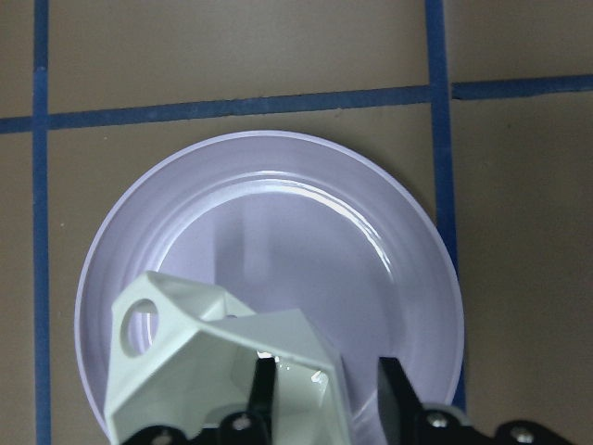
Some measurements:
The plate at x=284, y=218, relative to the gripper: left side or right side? Left.
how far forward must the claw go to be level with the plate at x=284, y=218 Roughly 82mm.
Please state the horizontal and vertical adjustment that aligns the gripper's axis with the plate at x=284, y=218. Left: 20mm / up: 52mm.
